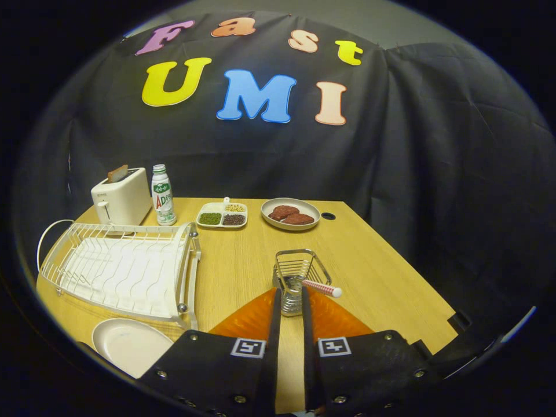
1. Using depth, how far is the small divided tray at pixel column 222, row 215 from the shallow bowl at pixel column 289, row 214?
A: 495 millimetres B: 226 millimetres
B: 226 millimetres
2. Estimate the distance between the camera and the white bottle at pixel column 163, row 194.
A: 461 millimetres B: 1049 millimetres C: 695 millimetres
A: 461 millimetres
3. Find the depth of the point at column 293, row 150.
A: 887 millimetres B: 1580 millimetres C: 2814 millimetres
A: 887 millimetres
4. Of the small divided tray at pixel column 222, row 215 and the light wooden table at pixel column 381, row 272, which has the smaller depth?
A: the light wooden table B: the small divided tray
A: the light wooden table
5. What is the depth value of the shallow bowl at pixel column 289, row 214?
A: 355 millimetres B: 109 millimetres C: 640 millimetres D: 196 millimetres
C: 640 millimetres
6. Which one is more in the foreground, the point at column 247, row 252 or the point at column 306, row 136?
A: the point at column 306, row 136 B: the point at column 247, row 252
B: the point at column 247, row 252
7. depth of the point at column 306, row 120
A: 831 millimetres B: 408 millimetres C: 1694 millimetres
A: 831 millimetres
8. Can you tell how far the point at column 150, row 244 is from the camera?
A: 393 millimetres B: 244 millimetres C: 151 millimetres D: 634 millimetres
A: 393 millimetres
